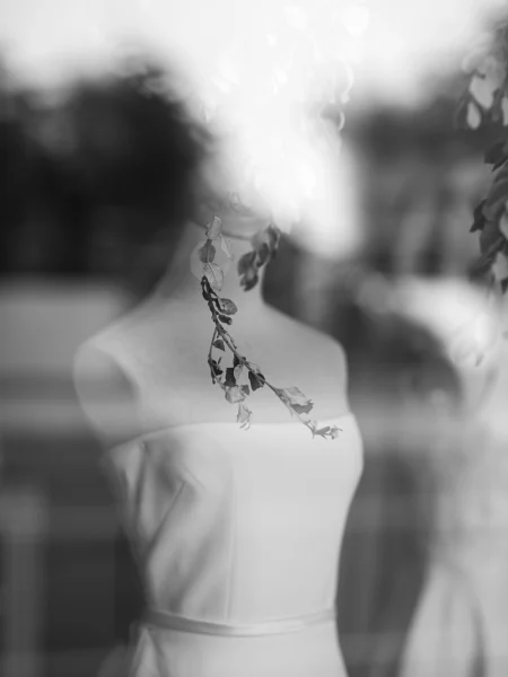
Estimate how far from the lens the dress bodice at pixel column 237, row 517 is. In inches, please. I'd estimate 65.0 in.
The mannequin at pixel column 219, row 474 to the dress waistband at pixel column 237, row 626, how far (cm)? About 19.9 cm apart.
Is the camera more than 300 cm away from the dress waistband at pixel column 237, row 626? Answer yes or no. no
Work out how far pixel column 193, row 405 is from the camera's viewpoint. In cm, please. Estimated at 164.0 cm.
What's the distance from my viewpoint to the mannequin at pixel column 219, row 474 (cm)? It's 163.0 cm away.
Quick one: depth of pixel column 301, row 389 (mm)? I'd estimate 1632 mm.
